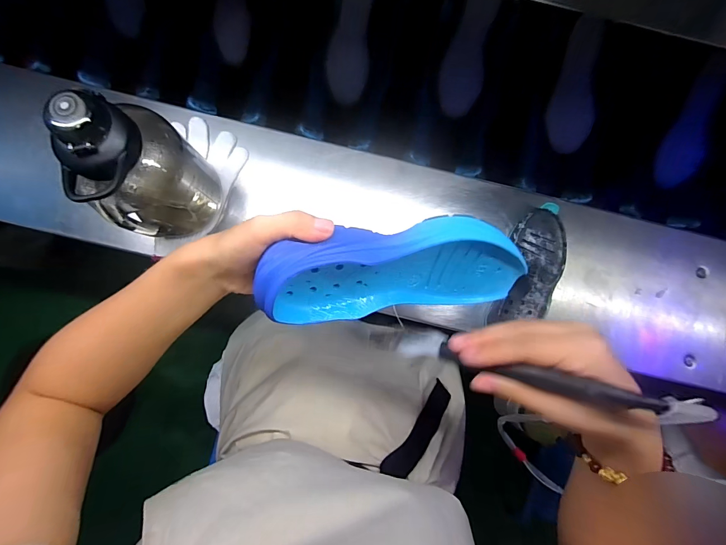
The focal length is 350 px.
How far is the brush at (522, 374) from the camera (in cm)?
23.3
